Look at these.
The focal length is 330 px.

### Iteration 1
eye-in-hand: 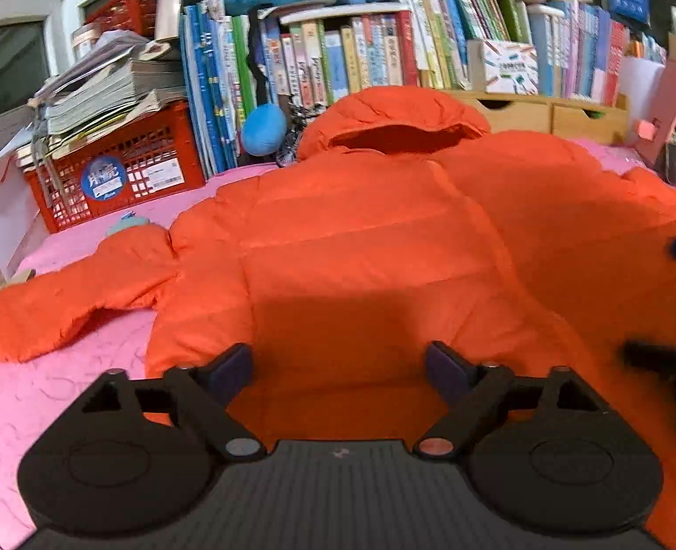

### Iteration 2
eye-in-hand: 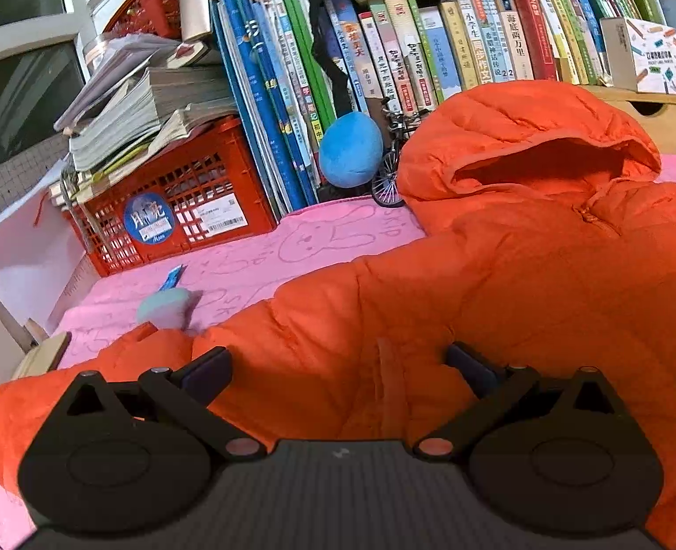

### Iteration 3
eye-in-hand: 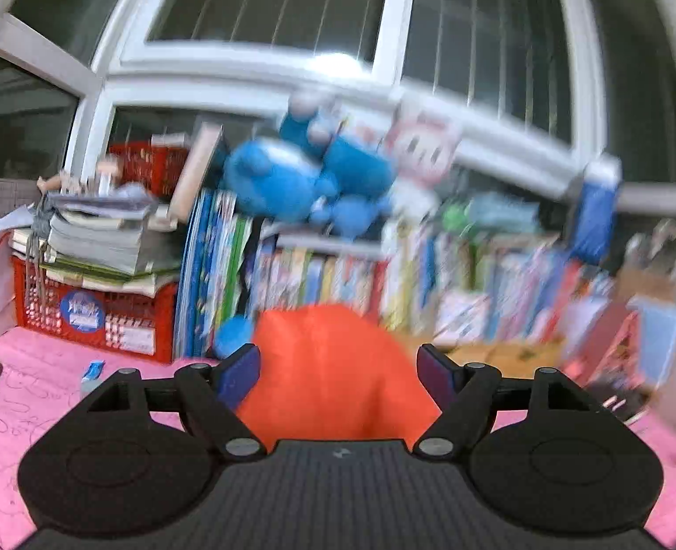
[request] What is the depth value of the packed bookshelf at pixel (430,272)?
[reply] 25.0in.
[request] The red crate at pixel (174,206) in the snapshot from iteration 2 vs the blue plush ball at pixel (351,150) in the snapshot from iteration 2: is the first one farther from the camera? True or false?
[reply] True.
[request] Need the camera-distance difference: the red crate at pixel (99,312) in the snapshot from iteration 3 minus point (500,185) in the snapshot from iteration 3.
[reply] -12.5in.
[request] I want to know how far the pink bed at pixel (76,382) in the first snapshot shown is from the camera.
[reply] 6.6in.
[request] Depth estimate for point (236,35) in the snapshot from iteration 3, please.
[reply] 26.5in.
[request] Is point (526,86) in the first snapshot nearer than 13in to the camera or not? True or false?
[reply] False.
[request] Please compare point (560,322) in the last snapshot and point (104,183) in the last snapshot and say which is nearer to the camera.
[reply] Point (104,183) in the last snapshot.
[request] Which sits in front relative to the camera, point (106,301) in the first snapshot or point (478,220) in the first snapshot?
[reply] Point (106,301) in the first snapshot.
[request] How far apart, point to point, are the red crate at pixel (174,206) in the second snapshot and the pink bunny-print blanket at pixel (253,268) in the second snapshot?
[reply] 6.6in.
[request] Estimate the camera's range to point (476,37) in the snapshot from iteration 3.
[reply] 29.8in.
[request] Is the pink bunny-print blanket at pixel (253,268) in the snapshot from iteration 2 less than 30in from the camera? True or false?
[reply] True.
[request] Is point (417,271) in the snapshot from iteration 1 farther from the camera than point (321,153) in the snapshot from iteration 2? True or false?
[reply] False.
